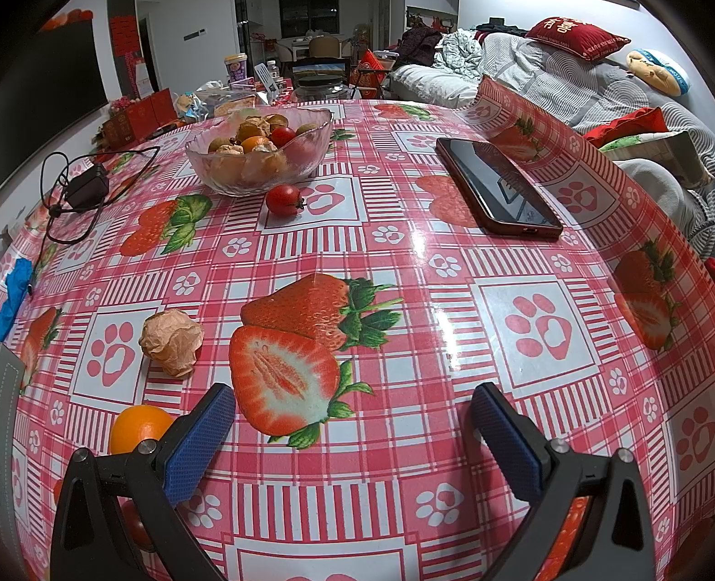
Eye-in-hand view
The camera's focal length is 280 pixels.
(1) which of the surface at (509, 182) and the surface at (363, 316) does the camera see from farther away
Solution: surface at (509, 182)
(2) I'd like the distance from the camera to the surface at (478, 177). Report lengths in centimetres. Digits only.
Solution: 21.5
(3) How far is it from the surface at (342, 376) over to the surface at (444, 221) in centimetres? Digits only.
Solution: 13.1
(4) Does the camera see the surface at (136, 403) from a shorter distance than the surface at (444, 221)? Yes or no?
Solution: yes
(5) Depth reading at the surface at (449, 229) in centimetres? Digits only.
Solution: 18.4
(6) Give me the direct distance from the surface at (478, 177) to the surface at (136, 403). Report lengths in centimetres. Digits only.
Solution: 29.6
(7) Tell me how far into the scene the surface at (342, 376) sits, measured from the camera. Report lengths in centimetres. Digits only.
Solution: 12.1
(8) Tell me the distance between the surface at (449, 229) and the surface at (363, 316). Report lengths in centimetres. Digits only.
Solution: 9.2
